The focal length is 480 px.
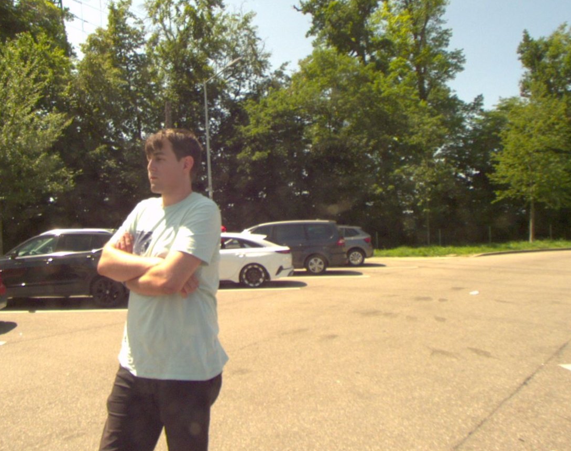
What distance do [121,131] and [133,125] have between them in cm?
363

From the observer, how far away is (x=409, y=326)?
8121 millimetres

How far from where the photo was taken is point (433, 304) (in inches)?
398

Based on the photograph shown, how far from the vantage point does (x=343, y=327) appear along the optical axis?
7.94 meters

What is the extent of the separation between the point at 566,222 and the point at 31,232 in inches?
1520

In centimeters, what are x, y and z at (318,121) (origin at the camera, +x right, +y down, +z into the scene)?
(171, -630, 2973)

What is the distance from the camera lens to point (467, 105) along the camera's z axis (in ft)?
139

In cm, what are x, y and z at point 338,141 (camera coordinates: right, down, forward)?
(278, -486, 2868)

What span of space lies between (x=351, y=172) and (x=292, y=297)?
21222 mm

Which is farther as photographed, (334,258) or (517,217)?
(517,217)

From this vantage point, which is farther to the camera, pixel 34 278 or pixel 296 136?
pixel 296 136

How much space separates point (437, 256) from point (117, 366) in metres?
22.3

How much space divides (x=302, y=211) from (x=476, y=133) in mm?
18270

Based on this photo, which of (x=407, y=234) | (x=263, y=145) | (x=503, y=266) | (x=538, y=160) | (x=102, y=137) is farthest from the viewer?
(x=407, y=234)

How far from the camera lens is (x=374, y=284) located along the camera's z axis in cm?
1351

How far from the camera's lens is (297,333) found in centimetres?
753

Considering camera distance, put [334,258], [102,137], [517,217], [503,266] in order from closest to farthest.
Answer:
1. [334,258]
2. [503,266]
3. [102,137]
4. [517,217]

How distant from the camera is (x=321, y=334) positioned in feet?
24.4

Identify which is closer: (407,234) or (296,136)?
(296,136)

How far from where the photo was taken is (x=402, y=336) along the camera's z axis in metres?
7.30

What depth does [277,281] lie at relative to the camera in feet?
39.4

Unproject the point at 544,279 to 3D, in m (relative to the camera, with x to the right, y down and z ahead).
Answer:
(6.93, 1.49, 14.47)

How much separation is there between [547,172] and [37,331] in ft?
91.8
